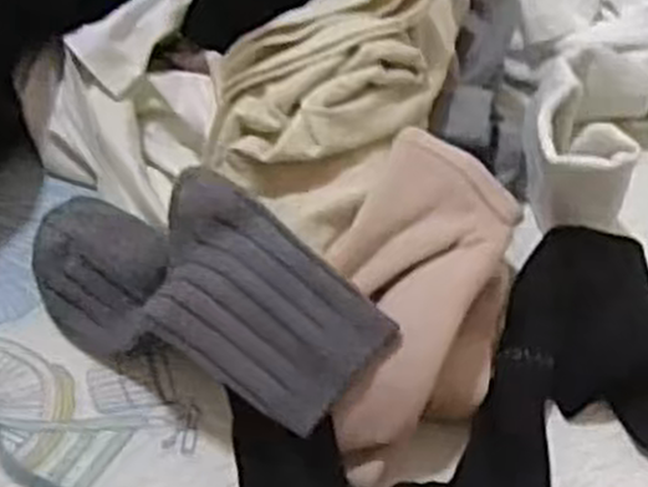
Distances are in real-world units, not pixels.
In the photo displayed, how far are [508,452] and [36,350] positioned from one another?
0.27 metres

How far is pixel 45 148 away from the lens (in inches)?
24.82

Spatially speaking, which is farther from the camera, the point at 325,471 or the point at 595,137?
the point at 595,137

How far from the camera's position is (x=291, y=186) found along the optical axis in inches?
21.36

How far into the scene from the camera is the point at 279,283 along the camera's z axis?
19.61 inches

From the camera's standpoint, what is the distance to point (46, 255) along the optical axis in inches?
22.34

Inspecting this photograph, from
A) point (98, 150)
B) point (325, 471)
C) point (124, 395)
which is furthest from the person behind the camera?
point (98, 150)

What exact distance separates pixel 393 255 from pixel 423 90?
11.4 centimetres

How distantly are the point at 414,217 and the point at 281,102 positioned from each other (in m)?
0.10

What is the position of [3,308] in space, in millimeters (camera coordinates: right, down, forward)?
(-186, 38, 579)

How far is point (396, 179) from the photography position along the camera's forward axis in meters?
0.53

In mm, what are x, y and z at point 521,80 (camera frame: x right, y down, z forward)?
(138, -114, 680)

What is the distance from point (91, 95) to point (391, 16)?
0.19 meters

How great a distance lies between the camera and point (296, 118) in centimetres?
53.5

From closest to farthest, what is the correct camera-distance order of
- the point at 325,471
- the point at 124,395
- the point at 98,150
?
1. the point at 325,471
2. the point at 124,395
3. the point at 98,150

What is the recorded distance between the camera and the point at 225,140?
0.54 metres

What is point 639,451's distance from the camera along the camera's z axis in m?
0.52

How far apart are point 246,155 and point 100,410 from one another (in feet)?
0.52

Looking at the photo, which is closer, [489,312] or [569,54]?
[489,312]

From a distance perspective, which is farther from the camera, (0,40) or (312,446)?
(0,40)

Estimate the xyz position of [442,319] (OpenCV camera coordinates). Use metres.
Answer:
(0.060, 0.038, 0.490)

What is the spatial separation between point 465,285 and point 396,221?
0.05 meters

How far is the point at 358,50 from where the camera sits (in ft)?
1.82
